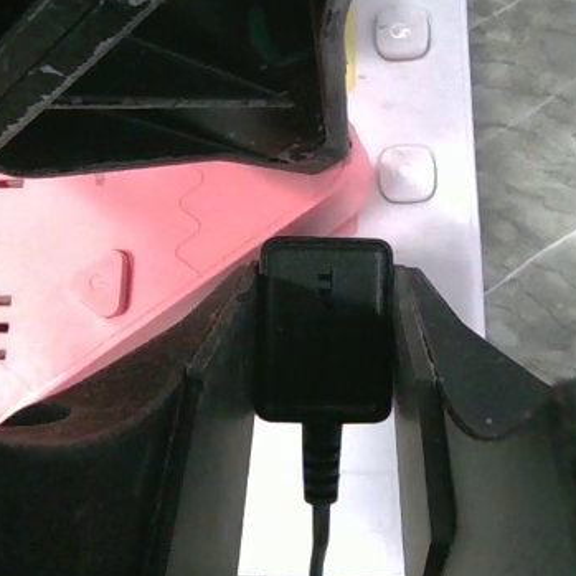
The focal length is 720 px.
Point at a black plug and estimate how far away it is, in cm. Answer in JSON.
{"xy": [324, 344], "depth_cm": 13.4}
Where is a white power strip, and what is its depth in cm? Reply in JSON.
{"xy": [411, 93], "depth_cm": 20.2}
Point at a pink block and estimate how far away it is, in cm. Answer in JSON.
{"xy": [56, 266], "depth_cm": 17.3}
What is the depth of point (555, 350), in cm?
21.0
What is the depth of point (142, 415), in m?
0.07
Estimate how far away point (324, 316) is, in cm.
13.5
